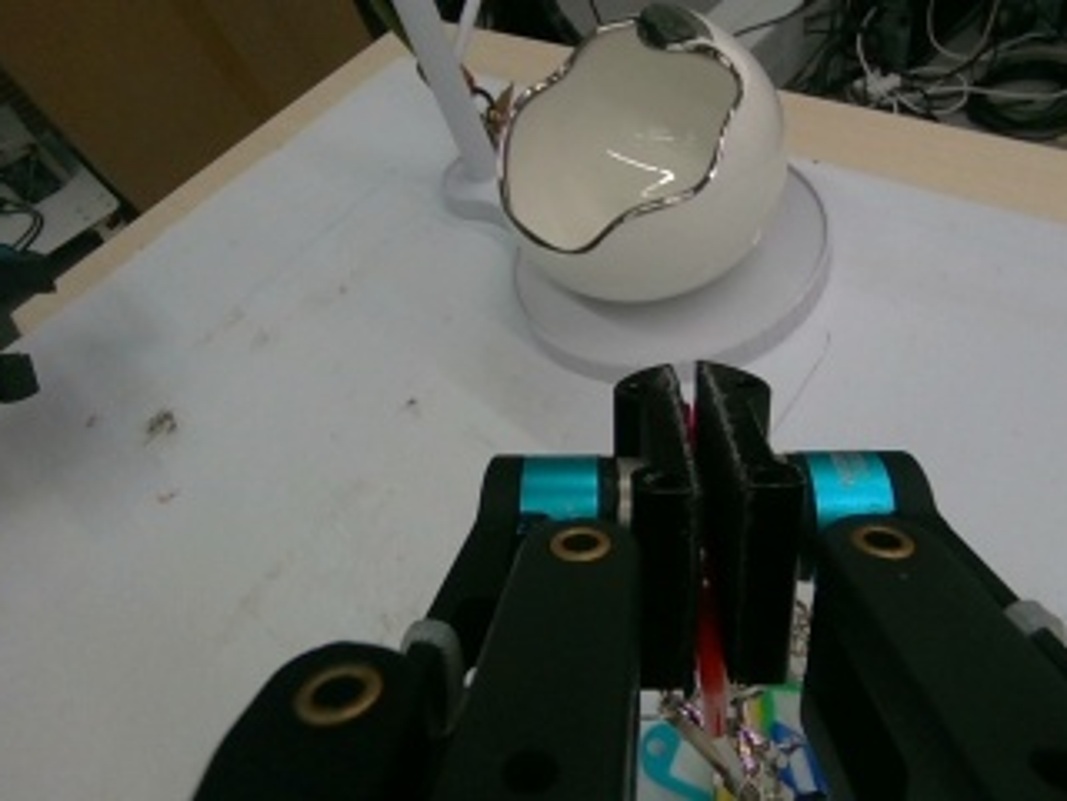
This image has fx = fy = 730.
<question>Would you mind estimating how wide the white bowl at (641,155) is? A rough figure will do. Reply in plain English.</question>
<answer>The white bowl at (641,155) is approximately 0.12 m in width.</answer>
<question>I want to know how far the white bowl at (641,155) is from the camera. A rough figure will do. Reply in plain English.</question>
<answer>Seen from the camera, the white bowl at (641,155) lies at a depth of 0.38 m.</answer>
